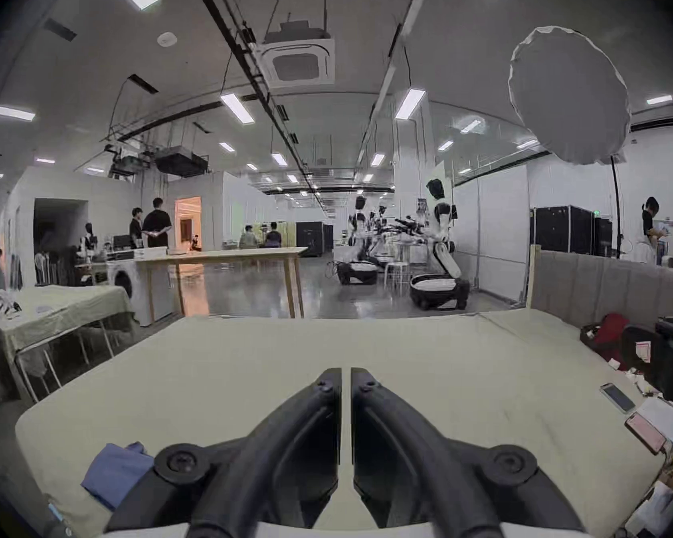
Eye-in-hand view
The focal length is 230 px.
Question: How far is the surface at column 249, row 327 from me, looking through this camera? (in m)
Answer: 0.986 metres

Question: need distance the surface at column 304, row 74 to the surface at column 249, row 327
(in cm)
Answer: 336.7 centimetres

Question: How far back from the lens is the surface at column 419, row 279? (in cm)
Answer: 264.6 centimetres

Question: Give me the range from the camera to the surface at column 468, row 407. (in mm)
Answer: 414 millimetres

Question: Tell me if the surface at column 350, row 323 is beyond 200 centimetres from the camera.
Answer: No

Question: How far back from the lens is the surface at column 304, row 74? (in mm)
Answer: 2455 millimetres

